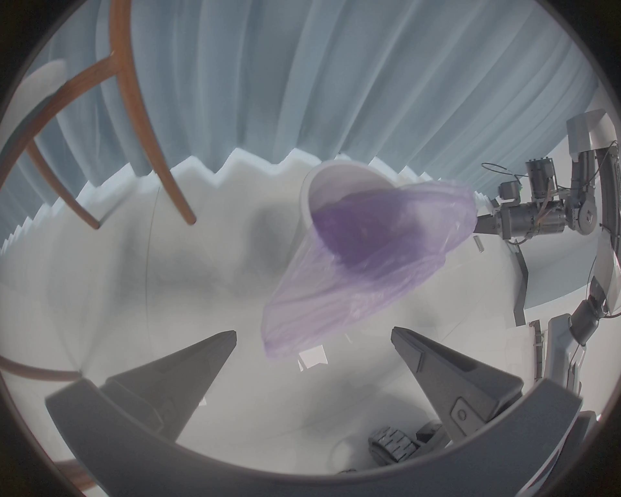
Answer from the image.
Point [445, 304] has a depth from the camera of 51.7 cm.
The extra depth of point [274, 173] over point [309, 395] is 22.0 cm.
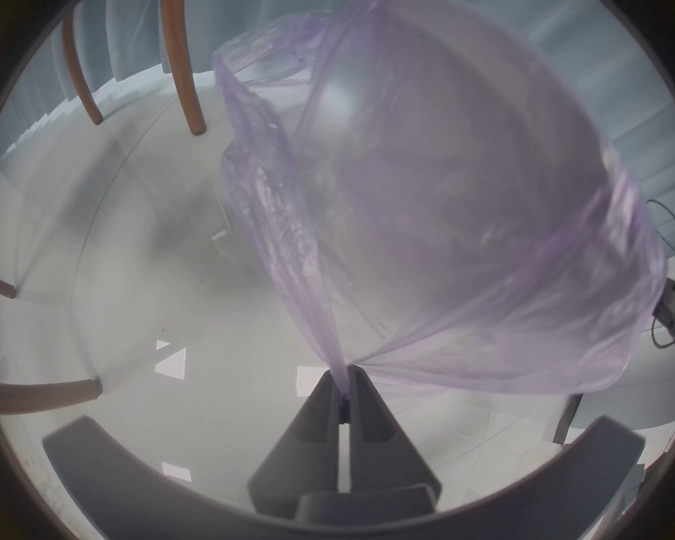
Point [194, 223] has a depth from the camera of 20.4 cm.
